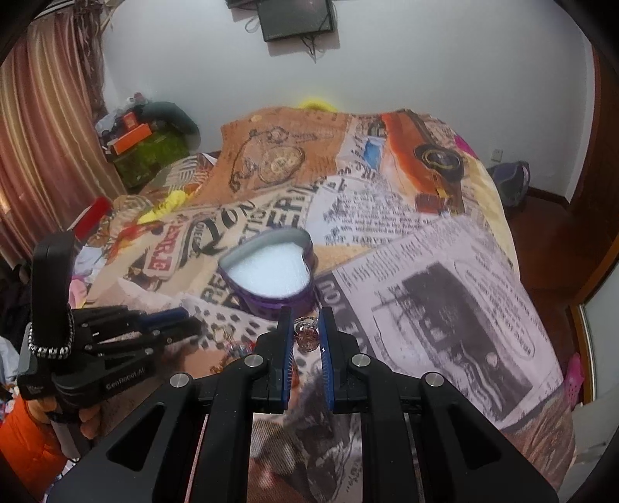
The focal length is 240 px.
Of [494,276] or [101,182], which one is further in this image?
[101,182]

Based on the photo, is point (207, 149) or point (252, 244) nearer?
point (252, 244)

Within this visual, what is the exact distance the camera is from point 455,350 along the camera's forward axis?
155 millimetres

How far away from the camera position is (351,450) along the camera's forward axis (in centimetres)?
11.2

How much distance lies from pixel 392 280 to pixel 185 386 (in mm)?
205

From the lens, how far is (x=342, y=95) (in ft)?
3.77

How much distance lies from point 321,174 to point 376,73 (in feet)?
3.40

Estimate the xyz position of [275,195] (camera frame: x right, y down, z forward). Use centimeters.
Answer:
(-4.3, -9.8, 38.2)

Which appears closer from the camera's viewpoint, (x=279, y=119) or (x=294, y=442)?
(x=294, y=442)

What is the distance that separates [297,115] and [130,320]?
74.1cm

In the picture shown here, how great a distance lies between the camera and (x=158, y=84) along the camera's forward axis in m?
1.21

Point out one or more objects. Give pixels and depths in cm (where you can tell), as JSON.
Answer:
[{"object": "pink stone", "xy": [308, 335]}, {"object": "tin", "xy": [271, 304], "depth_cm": 20.0}, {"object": "curtain", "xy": [47, 155]}, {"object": "cluttered shelf", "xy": [143, 151], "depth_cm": 120.1}, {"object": "newspaper-print bedspread", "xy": [426, 294], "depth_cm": 20.1}]

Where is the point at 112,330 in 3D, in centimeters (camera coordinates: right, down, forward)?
(-17.0, 6.7, 15.7)

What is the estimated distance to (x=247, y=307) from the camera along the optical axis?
225mm

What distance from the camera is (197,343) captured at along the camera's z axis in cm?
19.6

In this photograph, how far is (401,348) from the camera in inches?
6.76

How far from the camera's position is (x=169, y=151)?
1398mm

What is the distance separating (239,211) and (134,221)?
26.03 inches
